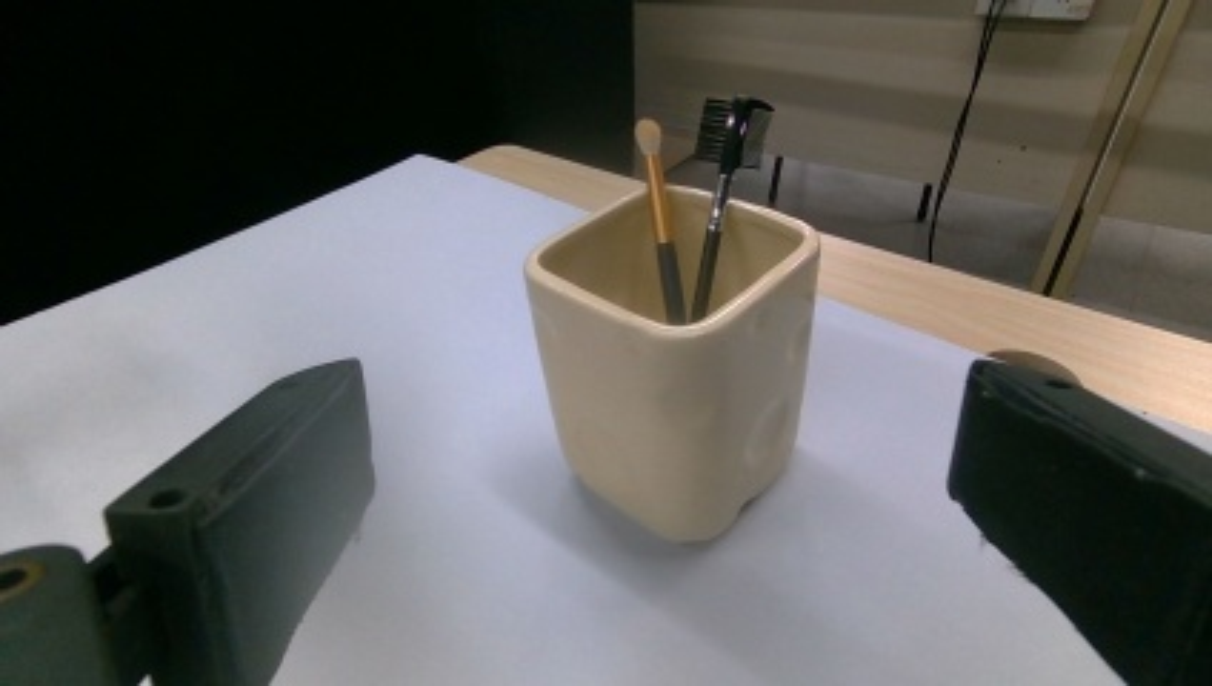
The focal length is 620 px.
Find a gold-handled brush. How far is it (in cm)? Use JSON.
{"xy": [658, 198], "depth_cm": 24.2}
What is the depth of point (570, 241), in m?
0.228
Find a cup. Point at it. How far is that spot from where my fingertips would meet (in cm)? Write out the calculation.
Where the fingertips would meet: at (653, 388), depth: about 11.2 cm
Cup: at (670, 384), depth: about 18.4 cm
Forward = object depth - fingertip depth = 18.4 - 11.2 = 7.2 cm
Right of the fingertips: about 1.1 cm
Down from the fingertips: about 0.4 cm
Straight-line distance = sqrt(forward^2 + right^2 + down^2) = sqrt(7.2^2 + 1.1^2 + 0.4^2) = 7.3 cm
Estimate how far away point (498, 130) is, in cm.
108.6
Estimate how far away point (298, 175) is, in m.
0.851
